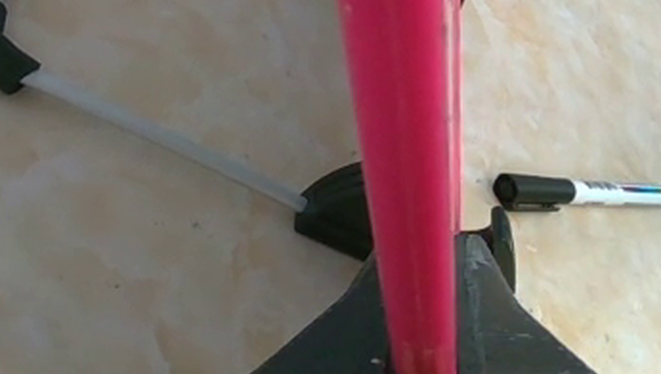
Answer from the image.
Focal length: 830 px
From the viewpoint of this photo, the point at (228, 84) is 25.5 cm away.
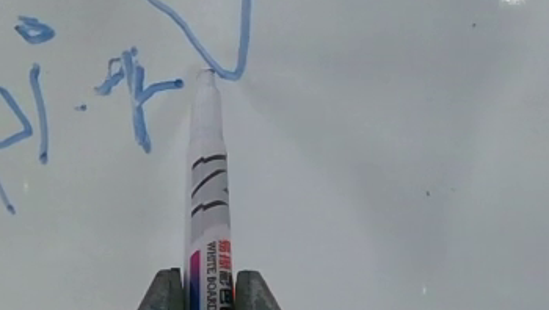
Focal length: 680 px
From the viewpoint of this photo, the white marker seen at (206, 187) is 15.3 cm away.
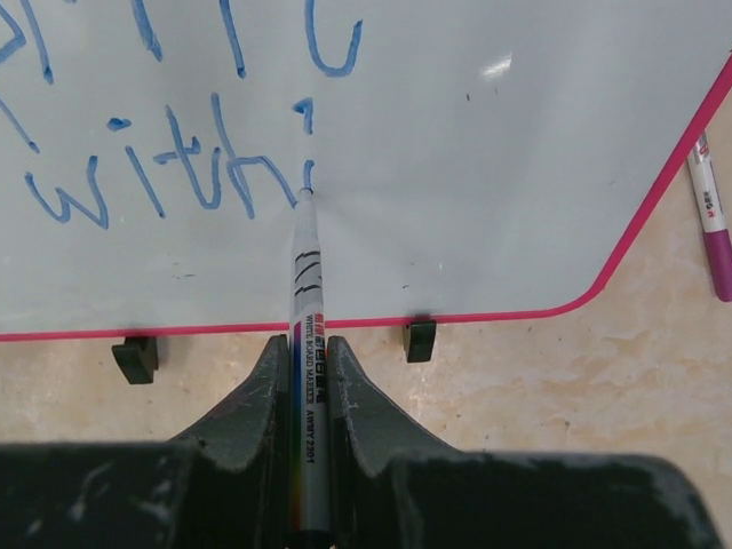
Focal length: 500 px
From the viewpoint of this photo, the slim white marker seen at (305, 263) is 15.9 cm away.
